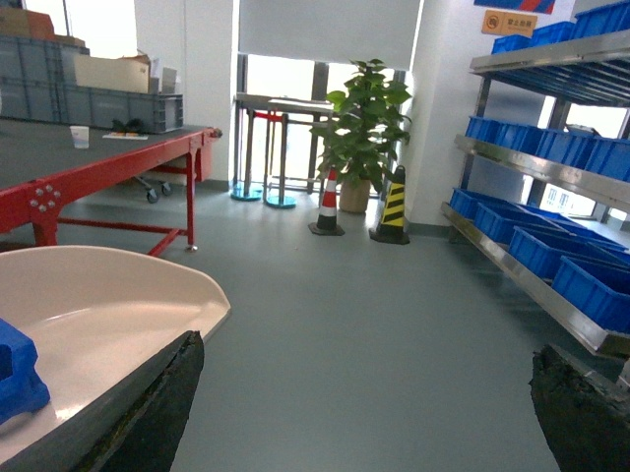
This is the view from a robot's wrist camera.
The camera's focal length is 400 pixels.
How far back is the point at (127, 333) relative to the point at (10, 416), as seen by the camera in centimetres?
8.6
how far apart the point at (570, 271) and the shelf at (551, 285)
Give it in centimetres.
12.9
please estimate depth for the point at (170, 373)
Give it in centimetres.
8.1
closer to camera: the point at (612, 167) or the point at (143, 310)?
point at (143, 310)
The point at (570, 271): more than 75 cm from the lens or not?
Yes
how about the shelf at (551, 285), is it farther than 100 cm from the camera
Yes
